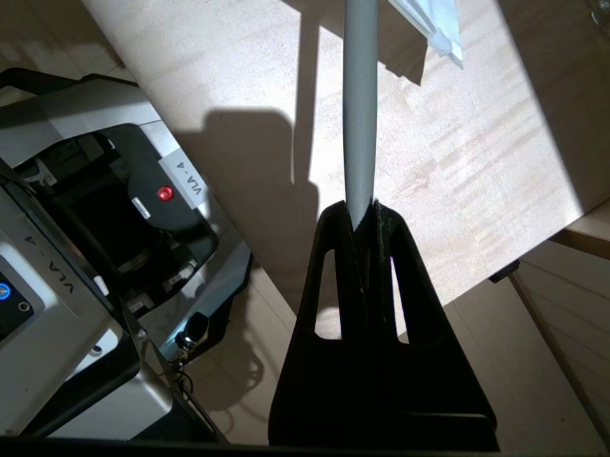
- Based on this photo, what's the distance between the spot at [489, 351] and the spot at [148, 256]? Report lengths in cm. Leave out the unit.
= 98.4
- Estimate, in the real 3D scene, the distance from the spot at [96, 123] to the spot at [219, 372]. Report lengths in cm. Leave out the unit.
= 70.1
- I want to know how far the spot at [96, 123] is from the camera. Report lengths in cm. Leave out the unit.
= 71.0
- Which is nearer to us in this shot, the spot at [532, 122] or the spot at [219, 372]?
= spot at [532, 122]
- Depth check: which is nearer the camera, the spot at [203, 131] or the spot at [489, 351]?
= spot at [203, 131]
